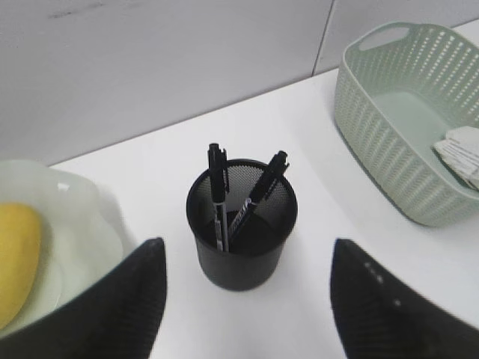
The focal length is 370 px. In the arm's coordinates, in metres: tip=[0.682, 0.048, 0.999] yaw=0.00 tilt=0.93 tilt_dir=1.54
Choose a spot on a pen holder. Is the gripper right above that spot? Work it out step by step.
Pen holder: at (242, 268)
Going straight down, the gripper lands at: (230, 353)
Offset right in the picture ≈ 0.006 m
Offset up in the picture ≈ 0.047 m
Picture right, in the arm's axes = (cos(yaw), sin(yaw)) = (cos(0.00), sin(0.00)) = (1.000, 0.000)
Picture up, in the arm's axes = (-sin(yaw), cos(yaw)) = (0.000, 1.000)
Move = offset right × picture right + offset up × picture up = 0.006 × (1.000, 0.000) + 0.047 × (0.000, 1.000) = (0.006, 0.047) m
Goal = tip + move = (0.682, 0.048) + (0.006, 0.047) = (0.688, 0.095) m
Distance to move = √(0.006² + 0.047²) = 0.047 m
Lined up (within 0.02 m)? 0.047 ≥ 0.02, so no
